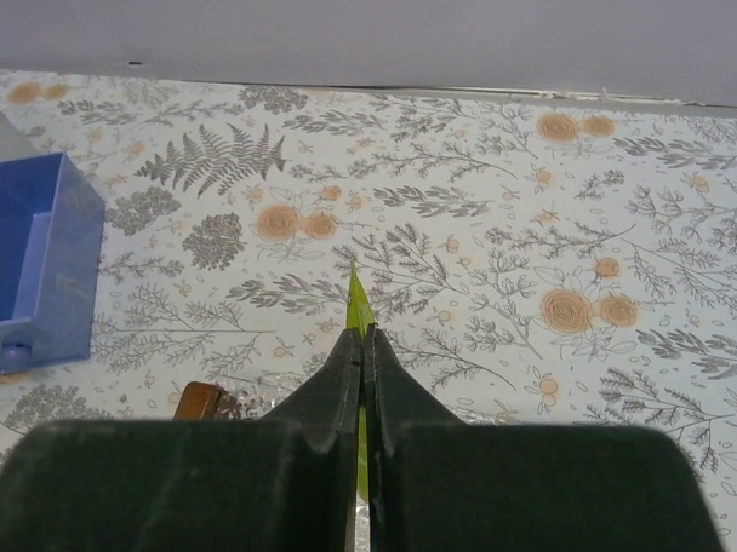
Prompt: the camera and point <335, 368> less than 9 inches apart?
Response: yes

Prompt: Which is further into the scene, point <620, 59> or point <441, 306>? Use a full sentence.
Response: Of point <620, 59> and point <441, 306>, the more remote from the camera is point <620, 59>.

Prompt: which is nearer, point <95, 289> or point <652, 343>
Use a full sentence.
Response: Between point <95, 289> and point <652, 343>, the lens is nearest to point <652, 343>.

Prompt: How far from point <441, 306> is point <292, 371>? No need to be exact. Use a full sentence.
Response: Point <441, 306> lies at a distance from point <292, 371> of about 5 inches.

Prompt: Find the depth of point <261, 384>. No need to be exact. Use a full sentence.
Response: From where the picture was taken, point <261, 384> is about 14 inches away.

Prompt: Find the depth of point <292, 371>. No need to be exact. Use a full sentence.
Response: From where the picture was taken, point <292, 371> is about 15 inches away.

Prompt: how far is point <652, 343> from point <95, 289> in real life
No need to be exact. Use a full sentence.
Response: Between point <95, 289> and point <652, 343>, the distance is 18 inches.

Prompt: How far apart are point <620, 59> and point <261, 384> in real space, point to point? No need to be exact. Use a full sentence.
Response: Point <620, 59> and point <261, 384> are 18 inches apart.

